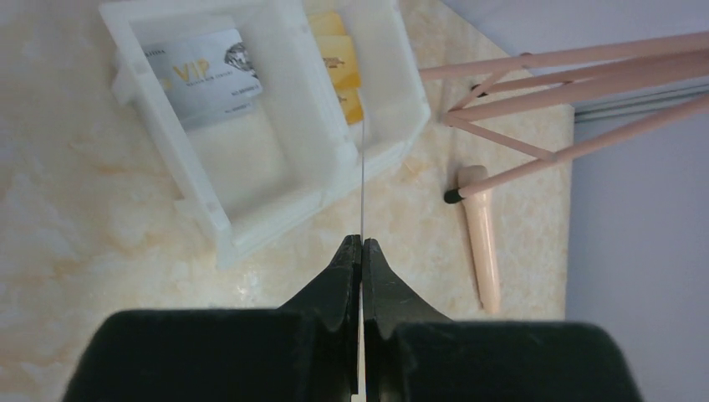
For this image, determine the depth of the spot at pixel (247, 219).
approximately 11.9 in
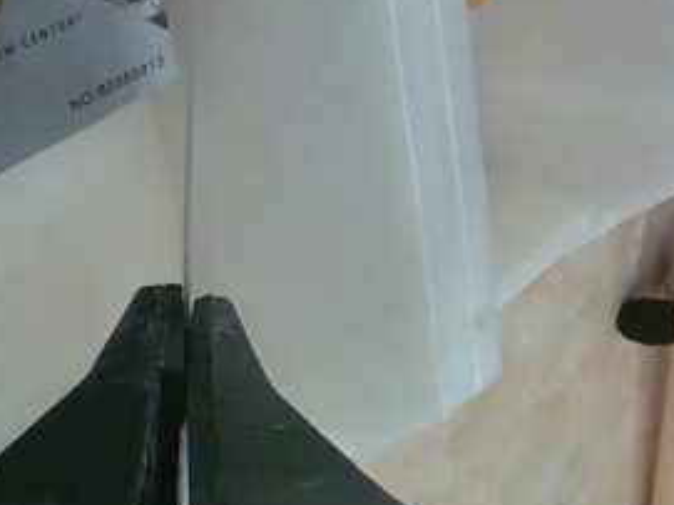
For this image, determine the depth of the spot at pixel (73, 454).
approximately 3.4 in
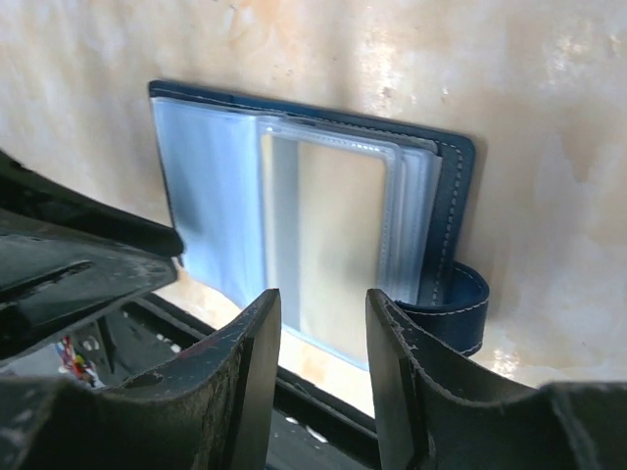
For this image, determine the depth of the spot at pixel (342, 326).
approximately 7.1 in
